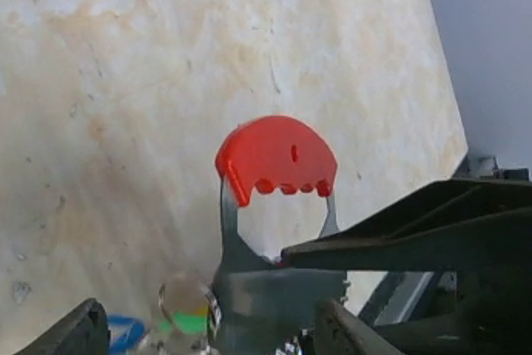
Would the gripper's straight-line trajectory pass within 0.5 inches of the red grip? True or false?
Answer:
false
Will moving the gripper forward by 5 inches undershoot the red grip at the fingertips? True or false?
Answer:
false
